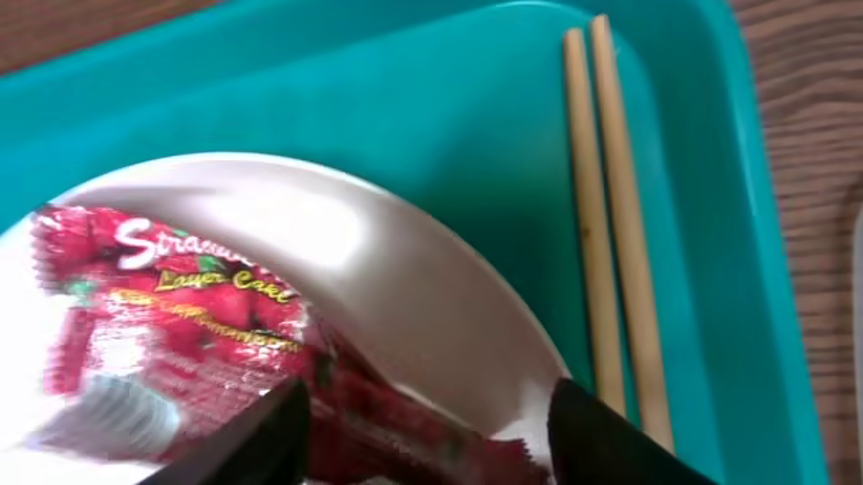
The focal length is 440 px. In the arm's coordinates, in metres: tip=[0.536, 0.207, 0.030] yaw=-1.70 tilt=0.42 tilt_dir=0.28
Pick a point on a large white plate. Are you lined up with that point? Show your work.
Large white plate: at (438, 322)
Spot straight below the gripper: (437, 378)
Gap right in the image ≈ 0.000 m
Gap up in the image ≈ 0.014 m
Image right, in the arm's axes = (cos(yaw), sin(yaw)) = (cos(-1.70), sin(-1.70)) = (-0.129, -0.992)
Image up, in the arm's axes = (-sin(yaw), cos(yaw)) = (0.992, -0.129)
Move = gap right * image right + gap up * image up = 0.000 * (-0.129, -0.992) + 0.014 * (0.992, -0.129) = (0.014, -0.002) m
Goal = tip + move = (0.536, 0.207) + (0.014, -0.002) = (0.550, 0.205) m
Length of the move = sqrt(0.014^2 + (-0.002)^2) = 0.014 m
Lined up (within 0.02 m)? 0.014 < 0.02, so yes
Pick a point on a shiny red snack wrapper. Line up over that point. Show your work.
Shiny red snack wrapper: at (193, 330)
Spot straight below the gripper: (437, 378)
Gap right in the image ≈ -0.062 m
Gap up in the image ≈ 0.010 m
Image right, in the arm's axes = (cos(yaw), sin(yaw)) = (cos(-1.70), sin(-1.70)) = (-0.129, -0.992)
Image up, in the arm's axes = (-sin(yaw), cos(yaw)) = (0.992, -0.129)
Move = gap right * image right + gap up * image up = -0.062 * (-0.129, -0.992) + 0.010 * (0.992, -0.129) = (0.018, 0.060) m
Goal = tip + move = (0.536, 0.207) + (0.018, 0.060) = (0.554, 0.267) m
Length of the move = sqrt(0.018^2 + 0.060^2) = 0.063 m
Already lined up (within 0.02 m)? 0.063 >= 0.02, so no
